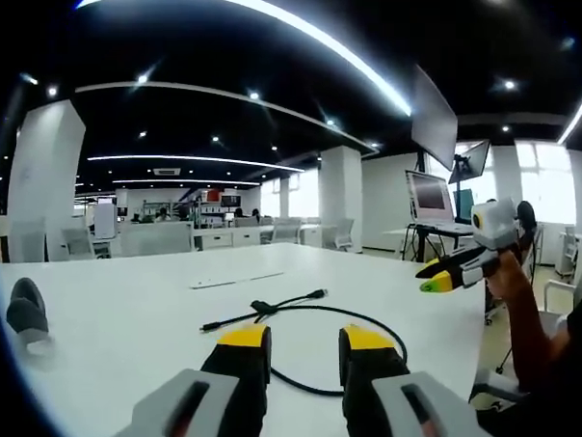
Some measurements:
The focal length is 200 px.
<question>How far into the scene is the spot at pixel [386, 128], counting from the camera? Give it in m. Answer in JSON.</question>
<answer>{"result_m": 4.039}</answer>
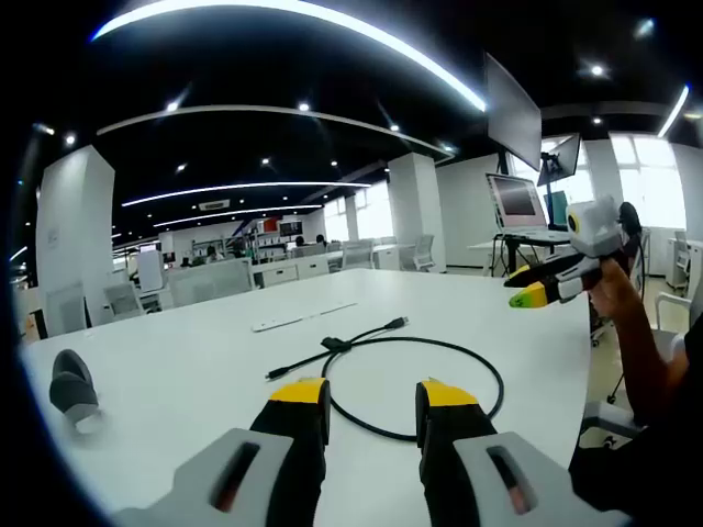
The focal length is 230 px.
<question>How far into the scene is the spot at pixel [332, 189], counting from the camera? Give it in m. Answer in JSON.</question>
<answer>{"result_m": 6.591}</answer>
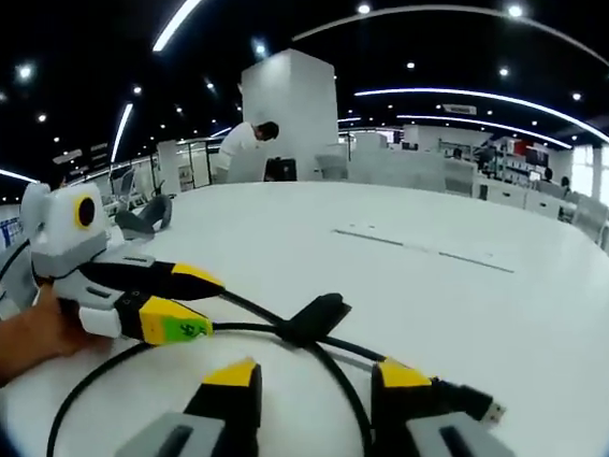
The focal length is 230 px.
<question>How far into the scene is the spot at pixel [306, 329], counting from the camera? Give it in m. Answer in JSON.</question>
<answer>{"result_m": 0.157}</answer>
